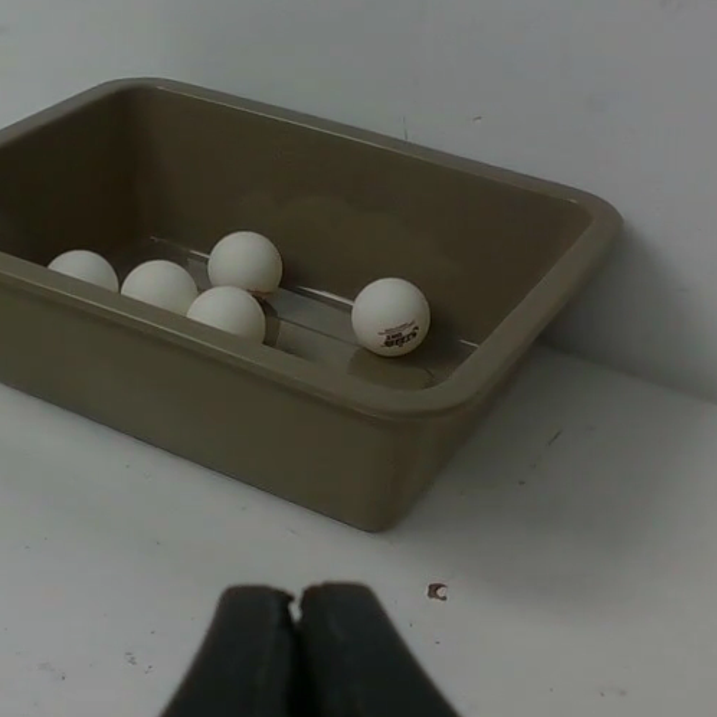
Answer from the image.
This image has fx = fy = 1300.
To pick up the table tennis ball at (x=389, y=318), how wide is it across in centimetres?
Width-wise, the table tennis ball at (x=389, y=318) comes in at 3.9 centimetres.
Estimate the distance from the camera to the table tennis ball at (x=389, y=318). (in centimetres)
From where the picture was taken, the table tennis ball at (x=389, y=318) is about 65.9 centimetres away.
